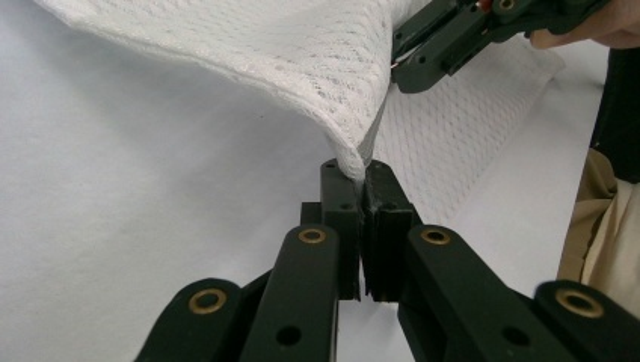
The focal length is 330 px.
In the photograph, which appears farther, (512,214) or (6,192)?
(512,214)

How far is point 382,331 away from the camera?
138mm

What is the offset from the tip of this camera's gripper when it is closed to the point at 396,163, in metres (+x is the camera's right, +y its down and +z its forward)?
(0.030, -0.011, 0.060)

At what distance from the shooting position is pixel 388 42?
138 millimetres

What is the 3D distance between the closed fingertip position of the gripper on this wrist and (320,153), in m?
0.046

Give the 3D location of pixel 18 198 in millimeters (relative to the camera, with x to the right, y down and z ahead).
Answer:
(-99, 6, 107)

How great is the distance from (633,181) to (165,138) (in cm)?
37.6

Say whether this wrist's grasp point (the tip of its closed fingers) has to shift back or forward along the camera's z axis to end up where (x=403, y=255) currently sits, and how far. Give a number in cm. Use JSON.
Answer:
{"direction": "back", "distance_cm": 3.2}

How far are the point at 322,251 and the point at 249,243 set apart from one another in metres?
0.067

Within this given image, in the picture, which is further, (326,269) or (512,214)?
(512,214)

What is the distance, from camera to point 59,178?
11.3 centimetres

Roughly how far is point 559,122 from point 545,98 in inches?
0.83

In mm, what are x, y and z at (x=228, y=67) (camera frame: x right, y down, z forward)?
(-28, -34, 98)

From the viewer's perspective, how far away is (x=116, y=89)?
5.13 inches

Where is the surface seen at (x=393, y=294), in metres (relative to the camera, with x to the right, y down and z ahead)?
(0.019, 0.029, 0.084)

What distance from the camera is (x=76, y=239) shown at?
0.109 meters

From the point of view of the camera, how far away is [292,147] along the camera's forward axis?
0.150 m

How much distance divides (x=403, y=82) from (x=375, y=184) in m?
0.071

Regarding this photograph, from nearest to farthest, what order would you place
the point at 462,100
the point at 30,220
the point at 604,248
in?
the point at 30,220, the point at 462,100, the point at 604,248

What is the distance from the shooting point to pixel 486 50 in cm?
23.9

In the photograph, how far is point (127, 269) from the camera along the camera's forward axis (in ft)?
0.365

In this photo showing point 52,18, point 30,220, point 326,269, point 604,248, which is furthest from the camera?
point 604,248

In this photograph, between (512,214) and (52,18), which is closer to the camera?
(52,18)

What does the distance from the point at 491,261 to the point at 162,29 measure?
193 millimetres

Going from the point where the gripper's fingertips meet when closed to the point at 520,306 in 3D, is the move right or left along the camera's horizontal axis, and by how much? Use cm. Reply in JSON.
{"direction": "right", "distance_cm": 2.3}

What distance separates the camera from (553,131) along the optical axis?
238 mm

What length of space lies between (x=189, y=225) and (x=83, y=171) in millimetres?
41
